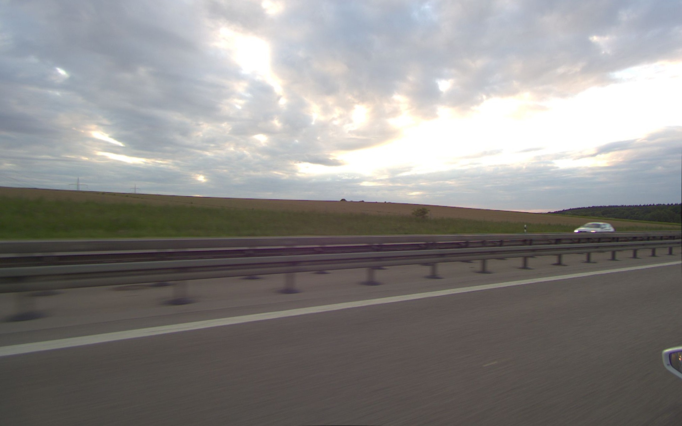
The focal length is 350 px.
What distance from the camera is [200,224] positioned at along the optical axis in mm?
23751

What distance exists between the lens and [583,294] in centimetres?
691

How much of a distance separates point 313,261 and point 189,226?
19245 mm

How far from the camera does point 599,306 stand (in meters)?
6.06

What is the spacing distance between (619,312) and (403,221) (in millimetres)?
33398

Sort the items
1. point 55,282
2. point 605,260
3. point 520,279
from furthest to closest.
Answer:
point 605,260 → point 520,279 → point 55,282

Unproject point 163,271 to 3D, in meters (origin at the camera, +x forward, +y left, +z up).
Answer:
(5.53, 2.85, -0.84)

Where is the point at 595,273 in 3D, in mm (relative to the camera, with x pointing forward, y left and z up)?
(9643, -6932, -1543)

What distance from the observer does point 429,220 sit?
40.4 metres

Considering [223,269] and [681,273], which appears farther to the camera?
[681,273]

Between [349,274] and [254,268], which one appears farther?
[349,274]

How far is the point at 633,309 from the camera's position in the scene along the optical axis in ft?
18.9

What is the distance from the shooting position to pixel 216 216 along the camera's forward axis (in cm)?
2824

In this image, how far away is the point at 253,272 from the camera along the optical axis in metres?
6.22

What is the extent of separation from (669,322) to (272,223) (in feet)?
83.1

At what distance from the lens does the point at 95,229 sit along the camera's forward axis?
65.4ft

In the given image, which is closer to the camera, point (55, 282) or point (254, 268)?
point (55, 282)

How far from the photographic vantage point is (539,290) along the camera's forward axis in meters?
7.33

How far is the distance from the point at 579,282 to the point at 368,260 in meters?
5.08

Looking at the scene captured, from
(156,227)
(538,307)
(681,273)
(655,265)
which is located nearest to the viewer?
(538,307)

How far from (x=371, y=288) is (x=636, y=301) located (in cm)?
490

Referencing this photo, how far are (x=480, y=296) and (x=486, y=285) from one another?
1086mm

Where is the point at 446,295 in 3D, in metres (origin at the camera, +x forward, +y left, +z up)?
(6.62, -1.94, -1.45)
